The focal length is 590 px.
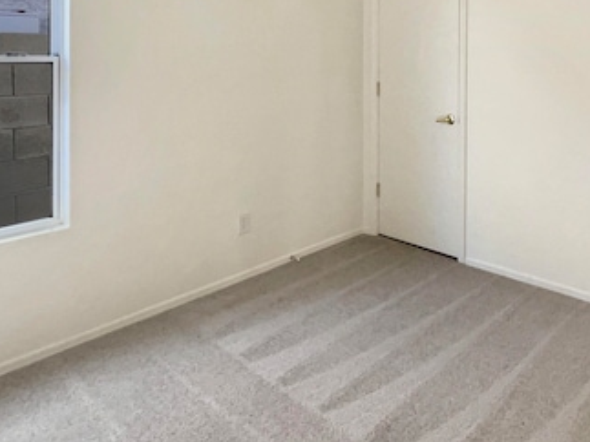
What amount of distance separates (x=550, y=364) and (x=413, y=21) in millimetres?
2523

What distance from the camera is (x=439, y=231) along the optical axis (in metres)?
4.11

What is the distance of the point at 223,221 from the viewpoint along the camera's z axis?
3732 mm

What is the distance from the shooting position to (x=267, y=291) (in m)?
3.68

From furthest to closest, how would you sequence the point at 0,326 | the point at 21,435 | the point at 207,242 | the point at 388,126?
the point at 388,126
the point at 207,242
the point at 0,326
the point at 21,435

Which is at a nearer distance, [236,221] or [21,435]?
[21,435]

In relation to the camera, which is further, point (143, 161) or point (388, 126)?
point (388, 126)

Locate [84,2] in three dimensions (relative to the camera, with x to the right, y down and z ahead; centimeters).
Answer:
(-94, -101, 295)

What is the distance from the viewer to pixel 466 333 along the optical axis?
116 inches

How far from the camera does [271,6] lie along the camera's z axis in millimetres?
3746

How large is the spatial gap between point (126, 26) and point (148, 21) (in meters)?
0.13

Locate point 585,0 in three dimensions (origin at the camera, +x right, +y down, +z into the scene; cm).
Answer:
(159, -121, 300)

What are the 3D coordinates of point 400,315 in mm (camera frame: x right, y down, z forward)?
(590, 518, 3223)

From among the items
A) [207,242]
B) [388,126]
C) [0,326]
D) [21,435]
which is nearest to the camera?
[21,435]

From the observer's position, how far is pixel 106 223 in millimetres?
3199

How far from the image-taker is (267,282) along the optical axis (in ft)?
12.6

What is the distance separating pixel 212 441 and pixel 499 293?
1942mm

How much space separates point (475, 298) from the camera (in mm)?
3375

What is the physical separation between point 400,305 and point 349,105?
1.71 meters

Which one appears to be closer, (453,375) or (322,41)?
(453,375)

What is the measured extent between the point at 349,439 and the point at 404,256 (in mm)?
2095

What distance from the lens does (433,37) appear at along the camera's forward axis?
3.90 m

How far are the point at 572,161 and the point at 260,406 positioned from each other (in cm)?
217
